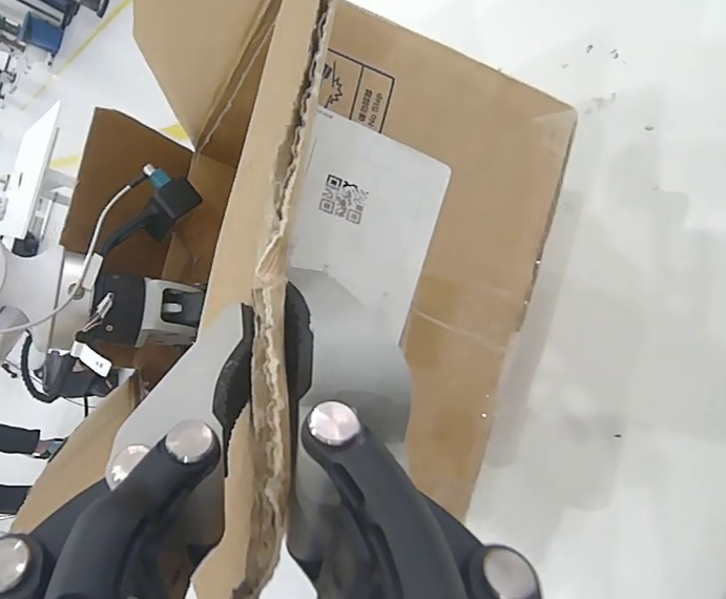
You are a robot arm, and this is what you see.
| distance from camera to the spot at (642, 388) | 311 mm. |
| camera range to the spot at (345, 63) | 197 mm. |
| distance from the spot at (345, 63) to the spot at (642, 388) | 247 mm. |
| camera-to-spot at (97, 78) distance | 3756 mm. |
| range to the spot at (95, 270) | 335 mm. |
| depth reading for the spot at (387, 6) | 553 mm. |
